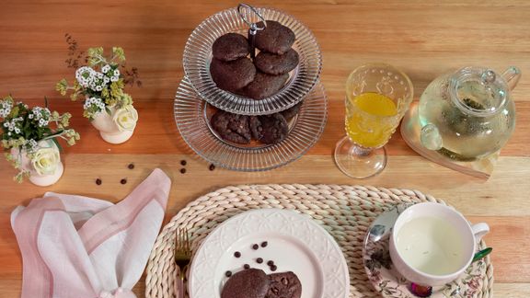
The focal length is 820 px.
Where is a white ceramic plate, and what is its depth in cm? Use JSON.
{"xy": [288, 257], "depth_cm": 103.8}
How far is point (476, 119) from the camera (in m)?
1.059
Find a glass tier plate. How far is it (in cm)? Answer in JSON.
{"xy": [252, 153], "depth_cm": 113.9}
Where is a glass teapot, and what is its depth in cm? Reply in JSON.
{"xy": [468, 112], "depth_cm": 104.9}
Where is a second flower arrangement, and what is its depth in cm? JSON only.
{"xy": [103, 91], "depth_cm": 106.3}
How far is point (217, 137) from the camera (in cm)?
114.4
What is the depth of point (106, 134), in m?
1.135
